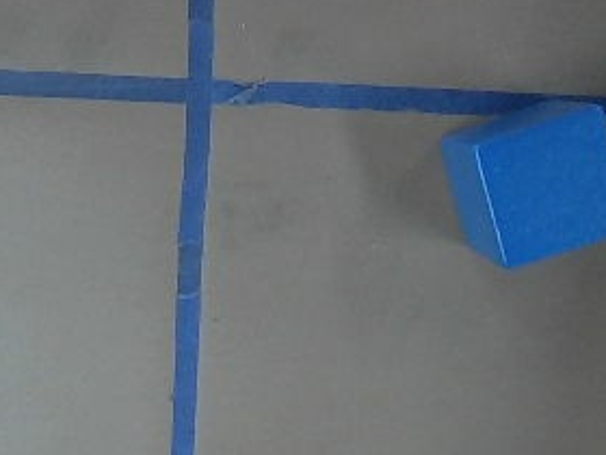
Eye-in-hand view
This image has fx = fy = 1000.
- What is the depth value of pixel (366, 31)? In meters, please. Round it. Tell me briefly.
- Roughly 0.42 meters from the viewpoint.
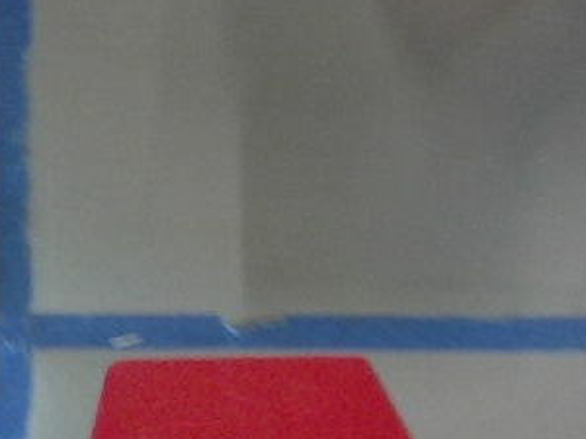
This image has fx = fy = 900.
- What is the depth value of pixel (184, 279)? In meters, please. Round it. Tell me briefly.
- Roughly 0.24 meters from the viewpoint.
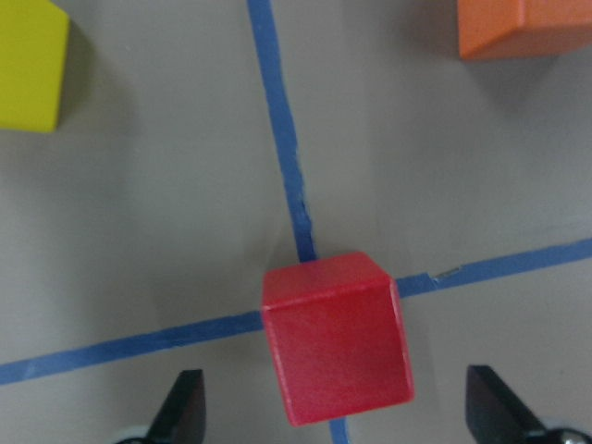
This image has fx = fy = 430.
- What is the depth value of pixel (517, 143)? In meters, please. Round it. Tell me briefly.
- Roughly 0.25 meters from the viewpoint.
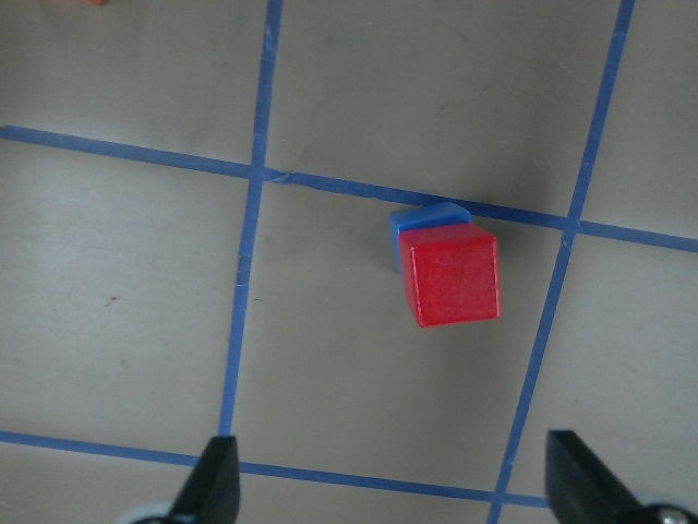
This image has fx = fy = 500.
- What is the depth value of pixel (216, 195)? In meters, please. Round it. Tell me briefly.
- Roughly 0.37 meters from the viewpoint.
